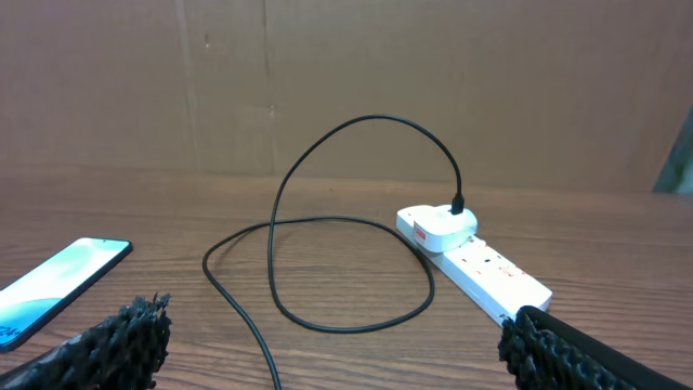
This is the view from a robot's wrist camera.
remaining stroke from the jaw tips to the phone	203 millimetres
L/R of the phone w.r.t. gripper	left
